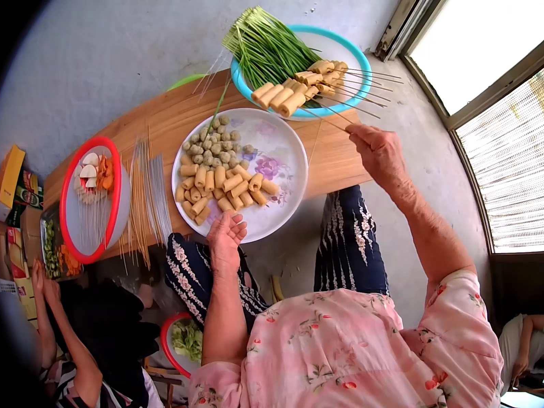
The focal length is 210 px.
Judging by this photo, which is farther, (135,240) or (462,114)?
(462,114)

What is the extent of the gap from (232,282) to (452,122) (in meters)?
1.34

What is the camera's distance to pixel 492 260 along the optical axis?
2.236 ft

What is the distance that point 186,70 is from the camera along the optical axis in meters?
0.77

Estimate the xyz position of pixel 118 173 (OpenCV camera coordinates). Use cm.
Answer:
(-39.3, -7.3, 42.1)

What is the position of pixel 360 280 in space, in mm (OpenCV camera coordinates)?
(198, 177, 426)

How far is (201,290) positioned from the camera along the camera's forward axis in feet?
1.21

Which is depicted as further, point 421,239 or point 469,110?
point 469,110

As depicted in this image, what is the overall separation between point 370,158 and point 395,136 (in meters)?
0.05

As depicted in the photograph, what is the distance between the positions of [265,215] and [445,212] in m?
0.94

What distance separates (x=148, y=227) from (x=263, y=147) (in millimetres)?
398

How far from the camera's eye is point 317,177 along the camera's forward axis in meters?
0.54

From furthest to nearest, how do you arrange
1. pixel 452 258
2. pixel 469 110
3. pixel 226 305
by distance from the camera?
pixel 469 110 > pixel 226 305 > pixel 452 258

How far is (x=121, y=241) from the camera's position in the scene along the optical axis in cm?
52.2

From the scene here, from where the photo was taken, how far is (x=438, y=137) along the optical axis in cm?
84.2

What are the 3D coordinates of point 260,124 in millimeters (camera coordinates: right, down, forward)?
(-35, -220, 554)

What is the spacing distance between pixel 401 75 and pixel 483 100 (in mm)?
525

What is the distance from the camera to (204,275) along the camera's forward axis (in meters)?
0.38

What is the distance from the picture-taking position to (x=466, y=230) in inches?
29.96

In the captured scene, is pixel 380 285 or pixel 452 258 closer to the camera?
pixel 452 258

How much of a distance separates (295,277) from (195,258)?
0.49 m

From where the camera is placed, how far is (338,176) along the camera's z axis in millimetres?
535

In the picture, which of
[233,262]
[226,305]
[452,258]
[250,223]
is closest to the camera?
[452,258]
